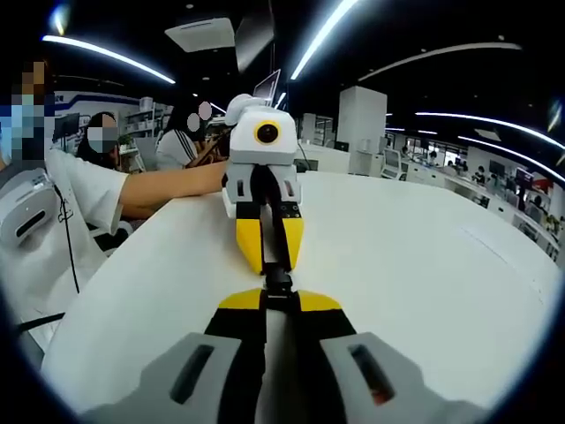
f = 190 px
[request] From where this photo was taken, how far away is the plastic buckle seen at (x=278, y=283)?
[reply] roughly 0.13 metres
[request] Compute the depth of point (x=357, y=103) in camera coordinates.
[reply] roughly 3.86 metres
[request] What distance is point (x=171, y=88) from the camera at?
[reply] roughly 3.98 metres
[request] What's the camera's distance to point (x=173, y=72)?
[reply] roughly 3.33 metres
[request] Less than 0.3 metres from the camera: is that where point (x=351, y=267) is? Return a boolean.
[reply] true
[request] Checking: how far is point (x=178, y=79) from my camera right now?
[reply] roughly 3.71 metres
[request] Tell me if point (x=127, y=166) is nearer to the camera than 7 metres. Return a boolean.
[reply] true
[request] If I drew a straight line from the plastic buckle seen at (x=278, y=283) to point (x=127, y=166), how long would it be?
[reply] roughly 4.59 metres
